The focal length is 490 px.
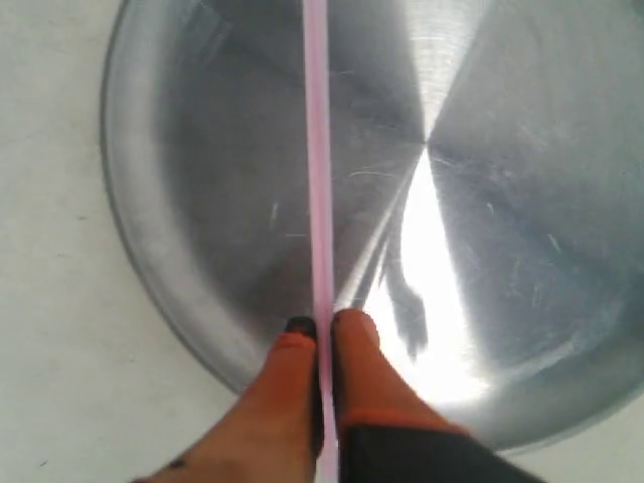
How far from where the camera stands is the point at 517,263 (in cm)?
21.3

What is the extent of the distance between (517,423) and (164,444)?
0.149 m

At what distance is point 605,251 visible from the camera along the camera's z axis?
0.702 feet

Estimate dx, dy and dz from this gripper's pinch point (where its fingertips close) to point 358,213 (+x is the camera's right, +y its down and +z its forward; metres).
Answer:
(0.015, -0.037, 0.090)

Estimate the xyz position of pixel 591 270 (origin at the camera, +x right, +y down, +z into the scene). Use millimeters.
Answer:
(115, 21, 214)

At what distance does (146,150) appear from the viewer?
204 millimetres

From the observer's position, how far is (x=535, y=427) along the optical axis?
0.210 metres

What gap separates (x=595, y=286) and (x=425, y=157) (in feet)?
0.299

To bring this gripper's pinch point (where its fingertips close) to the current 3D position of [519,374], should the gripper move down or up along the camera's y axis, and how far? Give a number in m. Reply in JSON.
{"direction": "down", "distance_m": 0.031}

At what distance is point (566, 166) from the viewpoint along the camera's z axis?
0.701 ft

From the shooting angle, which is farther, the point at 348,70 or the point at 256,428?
the point at 348,70

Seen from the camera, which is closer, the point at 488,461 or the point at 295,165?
the point at 488,461

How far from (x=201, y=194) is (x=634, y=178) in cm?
18.5

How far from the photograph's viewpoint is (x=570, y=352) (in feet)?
0.696

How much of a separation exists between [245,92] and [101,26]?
0.212 ft

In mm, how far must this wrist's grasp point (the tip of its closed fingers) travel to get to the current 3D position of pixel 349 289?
92

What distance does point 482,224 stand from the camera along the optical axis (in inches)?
8.37

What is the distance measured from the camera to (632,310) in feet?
0.697

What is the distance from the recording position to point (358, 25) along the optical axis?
0.209 metres

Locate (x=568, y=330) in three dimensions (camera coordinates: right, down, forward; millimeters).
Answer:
(105, 47, 212)

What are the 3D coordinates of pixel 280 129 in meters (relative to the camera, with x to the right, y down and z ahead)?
(-0.017, -0.039, 0.209)

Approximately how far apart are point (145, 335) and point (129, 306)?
14 mm

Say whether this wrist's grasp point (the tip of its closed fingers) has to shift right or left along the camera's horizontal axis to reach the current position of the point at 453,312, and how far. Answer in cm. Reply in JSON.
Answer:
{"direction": "right", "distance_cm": 5.5}

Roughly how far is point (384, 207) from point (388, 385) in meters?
0.133
